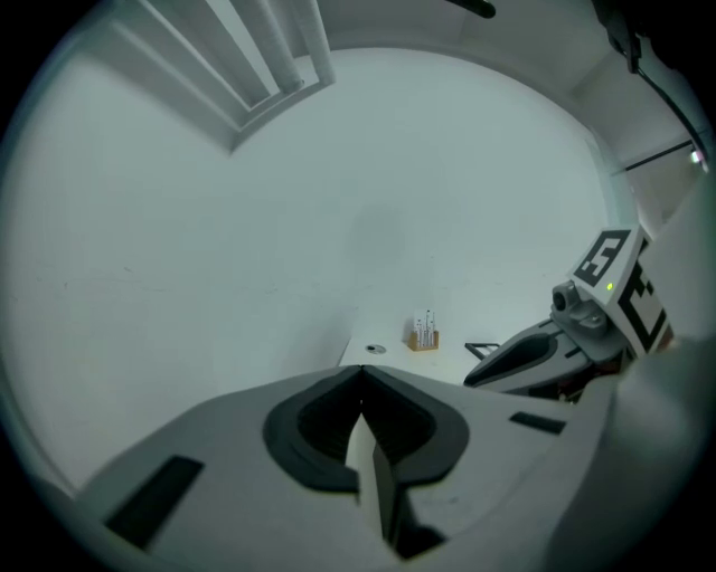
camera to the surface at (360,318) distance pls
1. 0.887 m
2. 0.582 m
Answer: 2
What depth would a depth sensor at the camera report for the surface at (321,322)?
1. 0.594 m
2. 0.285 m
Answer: 1
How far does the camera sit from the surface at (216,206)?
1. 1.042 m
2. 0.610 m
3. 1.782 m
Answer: 2
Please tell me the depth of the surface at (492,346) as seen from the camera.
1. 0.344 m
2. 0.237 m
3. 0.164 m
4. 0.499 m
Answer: 4
